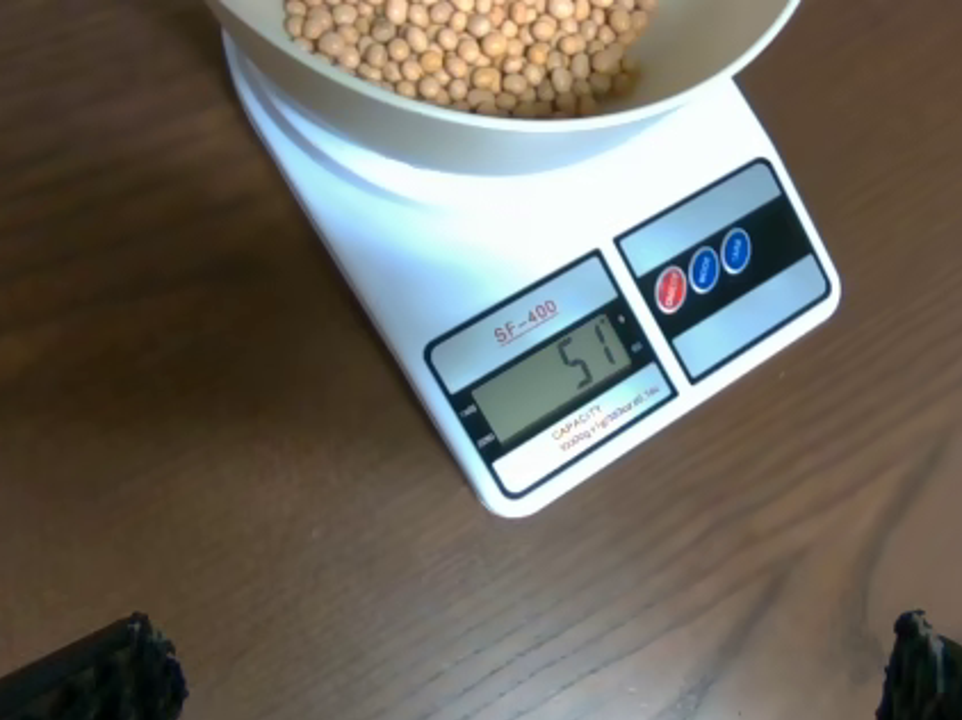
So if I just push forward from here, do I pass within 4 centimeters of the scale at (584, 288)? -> yes
